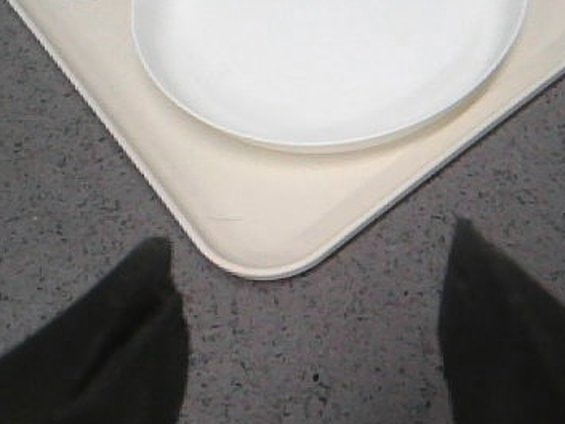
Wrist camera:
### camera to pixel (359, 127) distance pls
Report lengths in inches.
Approx. 13.0 inches.

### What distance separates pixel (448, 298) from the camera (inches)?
Approx. 4.9 inches.

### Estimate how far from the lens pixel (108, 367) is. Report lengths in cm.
Approx. 8.7 centimetres.

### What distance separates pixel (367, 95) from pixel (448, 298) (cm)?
Approx. 22.2 centimetres.

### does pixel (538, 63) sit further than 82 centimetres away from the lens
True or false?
False.

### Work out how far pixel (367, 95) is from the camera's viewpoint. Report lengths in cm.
Approx. 33.7 centimetres.

